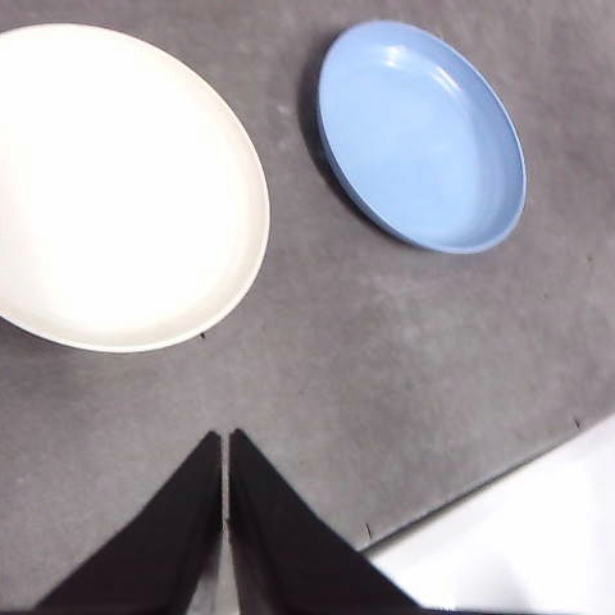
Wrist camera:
**Question:** If this photo were printed as a transparency, would the blue plate at (422,135) appear on the left or right when viewed face-down?
**Answer:** left

**Question:** Hooking the blue plate at (422,135) and towing it rightward across the picture would take it which way, toward the centre or away from the centre?
**Answer:** away from the centre

**Question:** Moving the white plate at (90,183) away from the photo's centre by pushing: which side is the pusher on, right or left?
**Answer:** right

